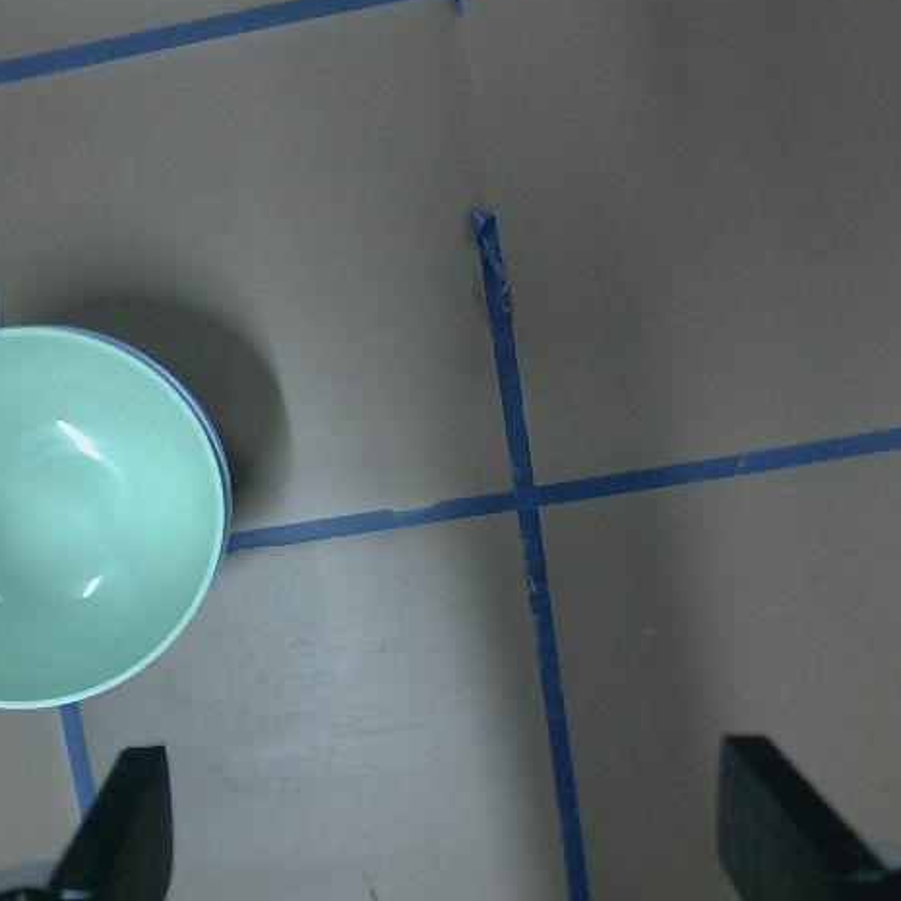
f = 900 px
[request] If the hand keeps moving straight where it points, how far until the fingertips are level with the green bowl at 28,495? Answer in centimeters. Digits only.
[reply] 26.4
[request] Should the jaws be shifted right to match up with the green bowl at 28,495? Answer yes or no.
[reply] No.
